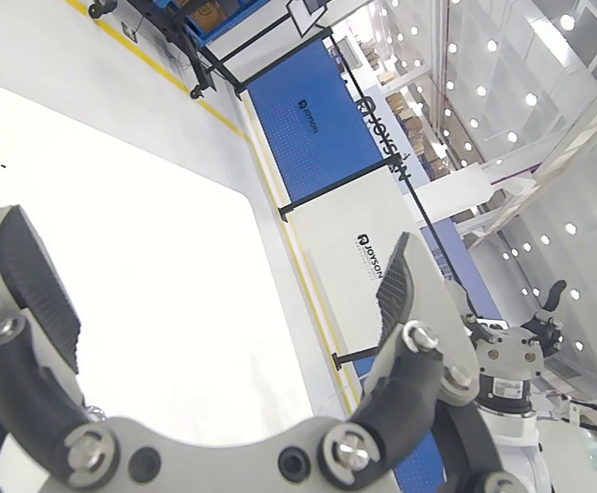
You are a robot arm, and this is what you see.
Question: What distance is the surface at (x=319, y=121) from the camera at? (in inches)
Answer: 116.3in

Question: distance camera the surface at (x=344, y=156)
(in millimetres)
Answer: 2898mm

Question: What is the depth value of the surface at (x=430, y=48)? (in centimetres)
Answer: 655.1cm

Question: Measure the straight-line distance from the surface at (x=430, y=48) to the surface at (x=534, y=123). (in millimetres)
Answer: 2179mm

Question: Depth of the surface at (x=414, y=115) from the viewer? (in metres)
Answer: 6.828m

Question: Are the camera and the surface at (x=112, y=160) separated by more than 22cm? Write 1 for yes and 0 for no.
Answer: 1

